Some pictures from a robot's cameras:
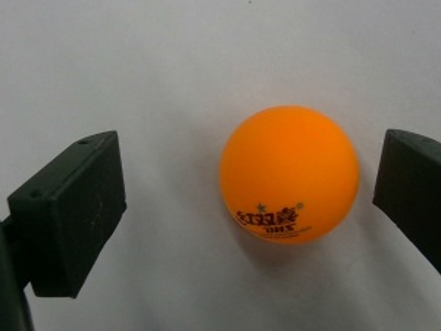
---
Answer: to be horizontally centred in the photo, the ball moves left.
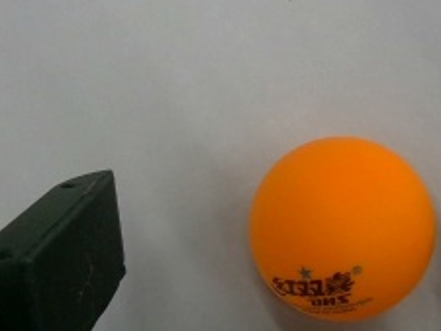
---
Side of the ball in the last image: right.
